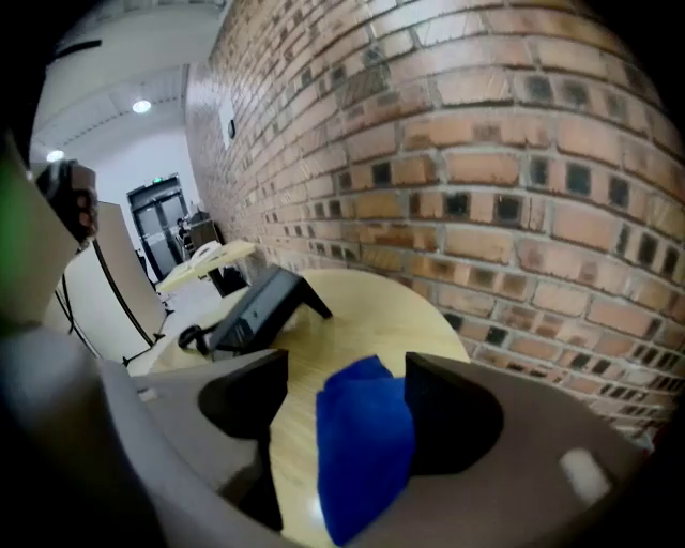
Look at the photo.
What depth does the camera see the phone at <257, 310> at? About 8.7 in.
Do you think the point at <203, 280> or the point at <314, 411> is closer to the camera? The point at <314, 411>.
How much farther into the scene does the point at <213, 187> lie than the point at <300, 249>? About 33.9 in.
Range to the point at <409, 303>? About 11.3 in.
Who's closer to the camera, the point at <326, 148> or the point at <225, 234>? The point at <326, 148>.
